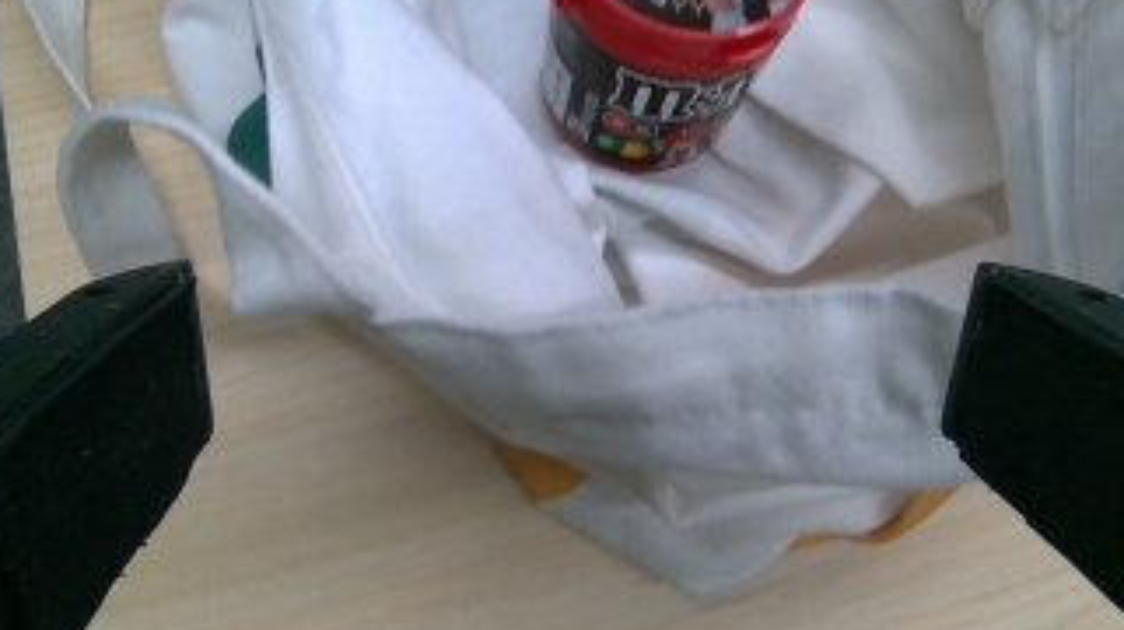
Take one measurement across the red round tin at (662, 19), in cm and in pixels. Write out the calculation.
Real span ~ 5.9 cm
Endpoints: (551, 19), (793, 19)
Apparent span = 793 - 551 = 242 px
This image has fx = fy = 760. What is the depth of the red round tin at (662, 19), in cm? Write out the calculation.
Depth = focal length * real span / apparent span = 760 * 5.9 / 242 = 18.5 cm
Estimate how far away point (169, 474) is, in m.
0.08
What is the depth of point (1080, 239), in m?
0.14
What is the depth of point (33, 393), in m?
0.06
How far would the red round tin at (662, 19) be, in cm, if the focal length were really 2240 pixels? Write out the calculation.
Depth = focal length * real span / apparent span = 2240 * 5.9 / 242 = 54.6 cm
